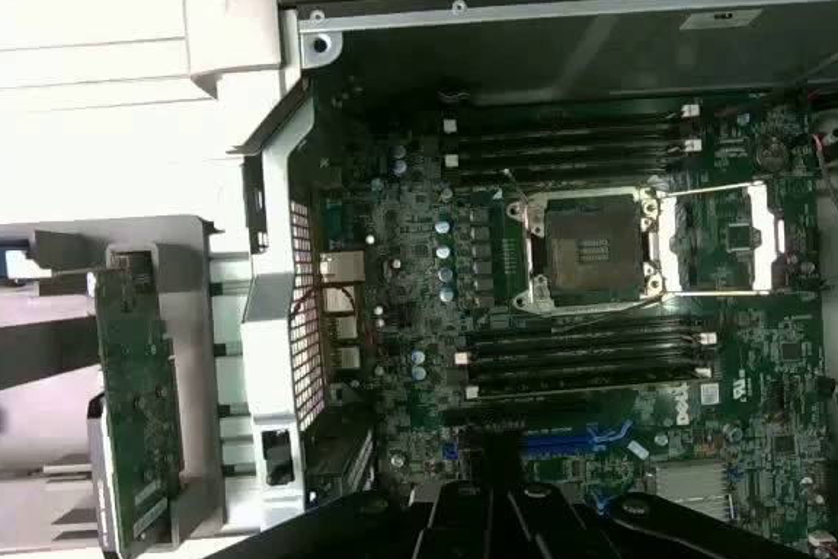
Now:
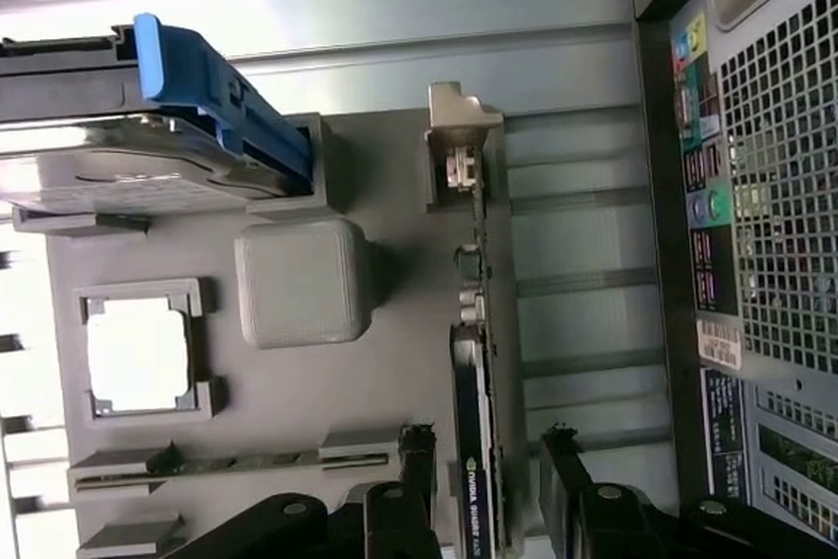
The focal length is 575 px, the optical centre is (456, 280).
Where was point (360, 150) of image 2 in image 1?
[94, 245]
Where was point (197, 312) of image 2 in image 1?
out of view
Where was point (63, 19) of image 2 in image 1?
out of view
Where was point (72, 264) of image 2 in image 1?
out of view
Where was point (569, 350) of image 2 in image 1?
hidden
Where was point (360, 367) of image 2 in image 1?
hidden
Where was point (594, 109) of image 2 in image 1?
hidden
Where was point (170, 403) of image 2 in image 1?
out of view
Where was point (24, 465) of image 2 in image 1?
out of view
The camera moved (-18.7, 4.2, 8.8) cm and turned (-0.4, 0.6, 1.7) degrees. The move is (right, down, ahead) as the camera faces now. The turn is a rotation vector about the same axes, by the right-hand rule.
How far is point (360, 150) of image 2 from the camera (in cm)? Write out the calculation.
Match in image 1: (94, 245)
Lens distortion: small
Without the rotation = (94, 245) rotated by (0.4, -0.6, -1.7) degrees = (84, 252)
Disparity in x = 84 − 360 = -276 px
Pixels from centre = 84 − 456 = -372 px
Depth = (focal length × move right − pixels from centre × move ahead) ÷ disparity = (575 × (-18.7) − (-372) × 8.8) ÷ (-276) = (-10752.5 − (-3273.6)) ÷ (-276) = -7478.9 ÷ (-276) = 27.1 cm
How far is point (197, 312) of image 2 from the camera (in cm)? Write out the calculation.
Match in image 1: out of view, so can't triangulate
Estimated depth ≈ 25.8 cm
